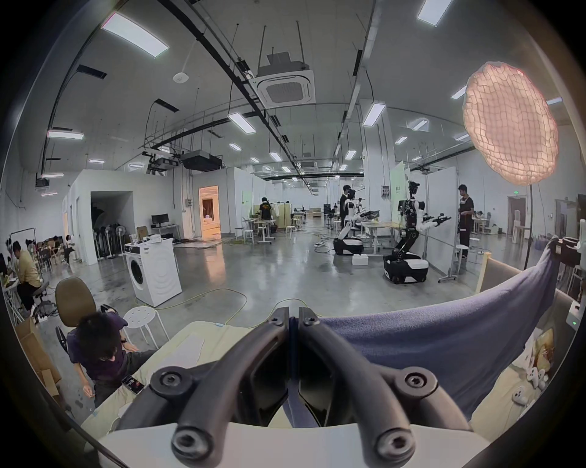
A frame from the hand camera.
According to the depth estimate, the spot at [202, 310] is 1.8 m from the camera.
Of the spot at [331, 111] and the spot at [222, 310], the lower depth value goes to the spot at [222, 310].
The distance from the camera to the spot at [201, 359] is 0.6 m.
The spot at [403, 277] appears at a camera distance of 2.2 m.
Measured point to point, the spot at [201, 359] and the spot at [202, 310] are 1.4 m apart.
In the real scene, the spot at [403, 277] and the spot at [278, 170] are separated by 6.6 m, point to point.
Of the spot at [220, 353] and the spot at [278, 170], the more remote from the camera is the spot at [278, 170].
